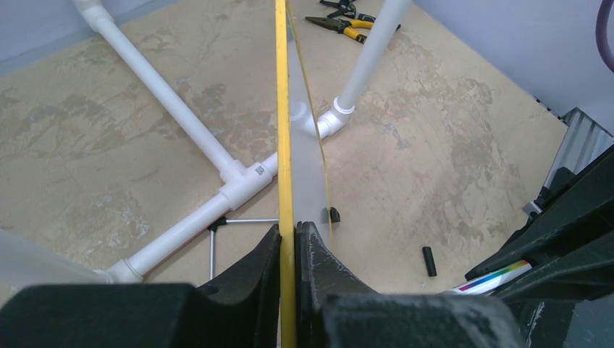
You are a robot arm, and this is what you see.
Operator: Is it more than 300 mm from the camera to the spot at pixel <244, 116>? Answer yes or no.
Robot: Yes.
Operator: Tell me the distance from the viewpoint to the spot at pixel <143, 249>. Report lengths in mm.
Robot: 346
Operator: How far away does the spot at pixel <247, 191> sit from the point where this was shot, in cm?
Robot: 40.0
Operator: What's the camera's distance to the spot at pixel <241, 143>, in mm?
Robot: 452
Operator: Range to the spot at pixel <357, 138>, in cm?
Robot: 50.8
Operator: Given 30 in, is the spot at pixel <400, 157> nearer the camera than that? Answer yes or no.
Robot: Yes.
